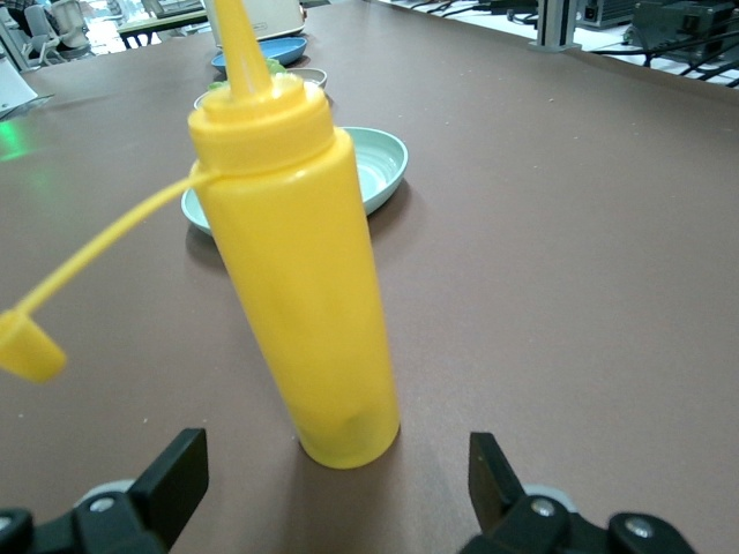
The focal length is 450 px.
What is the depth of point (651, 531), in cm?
9.3
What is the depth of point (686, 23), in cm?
54.7
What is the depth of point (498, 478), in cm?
11.8
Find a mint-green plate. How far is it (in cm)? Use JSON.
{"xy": [381, 150], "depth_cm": 42.3}
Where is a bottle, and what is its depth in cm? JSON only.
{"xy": [283, 210], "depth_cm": 11.3}
